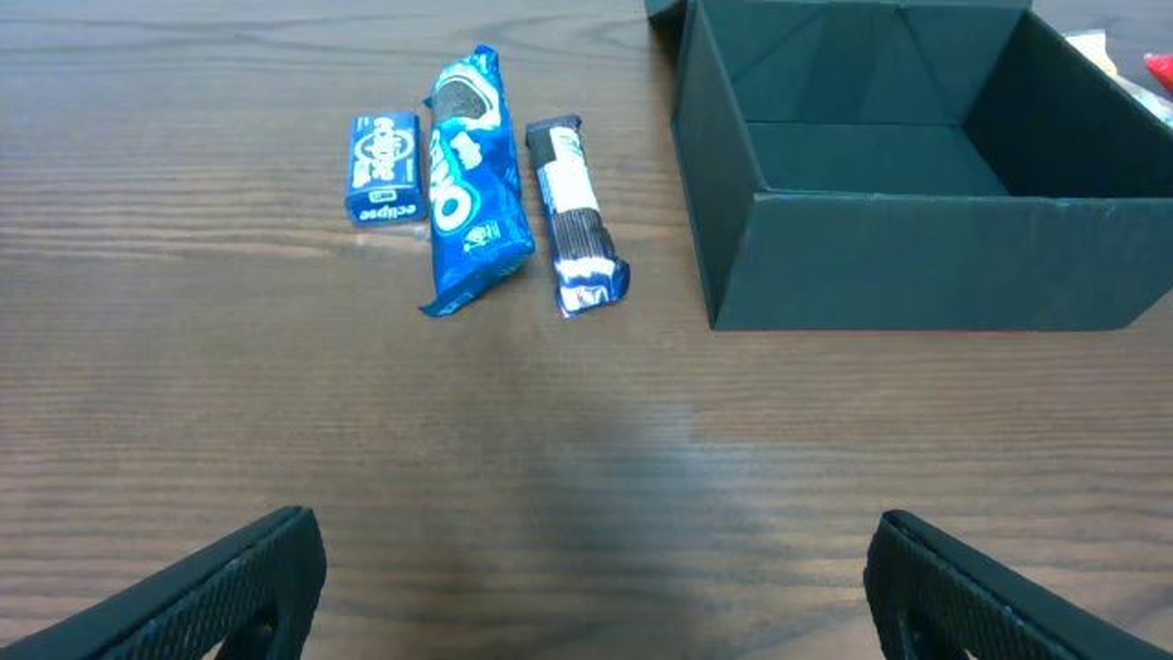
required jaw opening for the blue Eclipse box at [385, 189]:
3.6 cm.
